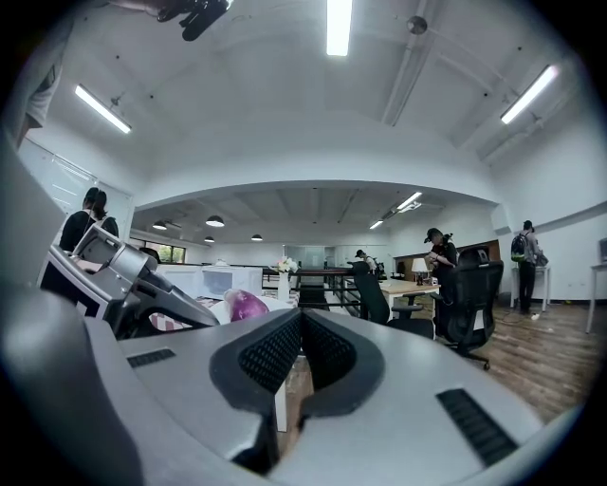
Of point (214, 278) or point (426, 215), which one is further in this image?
point (426, 215)

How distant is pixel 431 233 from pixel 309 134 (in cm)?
231.2

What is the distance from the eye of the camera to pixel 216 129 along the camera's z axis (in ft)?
6.670

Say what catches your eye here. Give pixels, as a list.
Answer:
- eggplant (249, 307)

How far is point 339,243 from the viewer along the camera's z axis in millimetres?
5288

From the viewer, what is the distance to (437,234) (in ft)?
5.073

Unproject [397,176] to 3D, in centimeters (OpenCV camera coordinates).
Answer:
(133.1, -92.5, 172.8)

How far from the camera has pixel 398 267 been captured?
519.3cm

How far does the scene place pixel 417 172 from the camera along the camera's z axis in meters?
1.714

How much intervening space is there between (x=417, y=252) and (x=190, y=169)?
6639 mm

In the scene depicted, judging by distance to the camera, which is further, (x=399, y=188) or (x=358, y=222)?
(x=358, y=222)

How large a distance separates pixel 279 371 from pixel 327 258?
5314mm

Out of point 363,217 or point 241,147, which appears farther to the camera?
point 363,217

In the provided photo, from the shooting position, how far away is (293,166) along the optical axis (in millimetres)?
1851

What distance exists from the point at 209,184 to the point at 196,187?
26.9 centimetres

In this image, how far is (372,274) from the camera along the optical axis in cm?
147.0

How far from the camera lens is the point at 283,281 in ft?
3.645

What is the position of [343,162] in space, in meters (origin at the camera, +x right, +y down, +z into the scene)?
(0.548, -1.084, 1.807)
